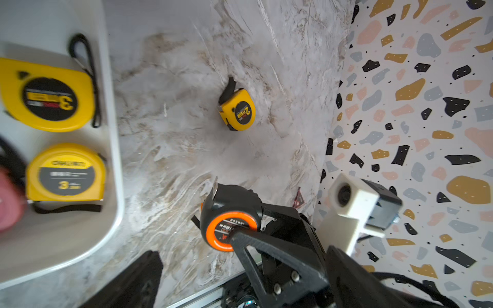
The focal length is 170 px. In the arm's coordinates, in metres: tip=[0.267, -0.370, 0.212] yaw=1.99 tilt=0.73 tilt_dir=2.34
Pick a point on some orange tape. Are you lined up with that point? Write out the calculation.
Orange tape: pixel (228, 210)
Going straight down, the gripper lands at: (152, 172)
Offset right in the image ~ 0.019 m
Offset up in the image ~ 0.003 m
Image right, in the arm's axes = (cos(yaw), sin(yaw)) = (cos(1.99), sin(1.99)) = (-0.407, 0.913)
Image up, in the arm's axes = (-sin(yaw), cos(yaw)) = (-0.913, -0.407)
Move = offset right * image right + offset up * image up = 0.019 * (-0.407, 0.913) + 0.003 * (-0.913, -0.407) = (-0.010, 0.016) m
Goal = tip + move = (0.267, -0.370) + (-0.010, 0.016) = (0.257, -0.354) m
Distance to move = sqrt((-0.010)**2 + 0.016**2) = 0.019 m
Lined up (within 0.02 m)? 0.019 < 0.02, so yes
